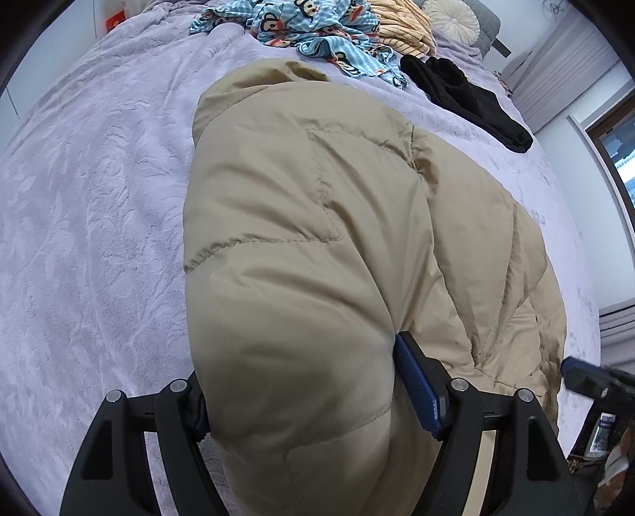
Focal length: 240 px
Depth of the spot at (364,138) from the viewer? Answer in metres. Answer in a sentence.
That's 0.117 m.

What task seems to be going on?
handling or folding clothes on a bed

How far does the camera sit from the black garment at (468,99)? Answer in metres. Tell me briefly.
Depth: 0.404 m.

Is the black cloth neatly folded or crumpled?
crumpled

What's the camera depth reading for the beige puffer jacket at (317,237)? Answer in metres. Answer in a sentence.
It's 0.093 m away.

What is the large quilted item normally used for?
keeping warm

